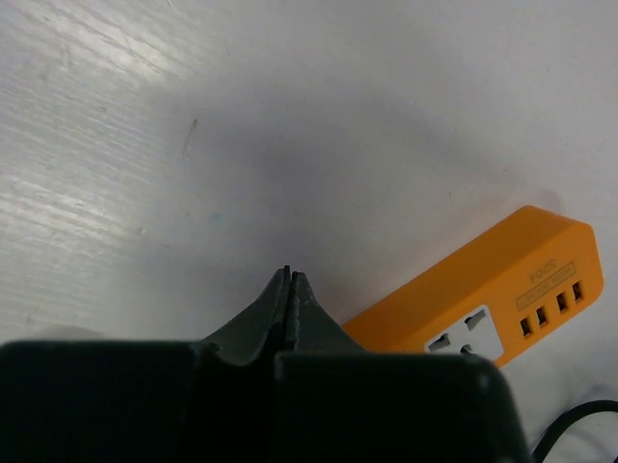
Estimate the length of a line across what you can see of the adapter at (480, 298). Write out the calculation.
Physical size ≈ 5.5 cm
Endpoints: (452, 254), (517, 354)
Apparent size = √((517 - 452)² + (354 - 254)²) = 119 px
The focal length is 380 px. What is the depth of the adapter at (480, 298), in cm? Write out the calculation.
Distance = focal length · physical size / apparent size = 380 · 5.5 / 119 = 17.6 cm
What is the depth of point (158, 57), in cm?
12.8
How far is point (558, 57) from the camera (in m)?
0.170
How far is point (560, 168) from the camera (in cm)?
19.0
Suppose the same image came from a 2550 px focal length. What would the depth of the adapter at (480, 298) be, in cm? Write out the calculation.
Distance = focal length · physical size / apparent size = 2550 · 5.5 / 119 = 117.9 cm
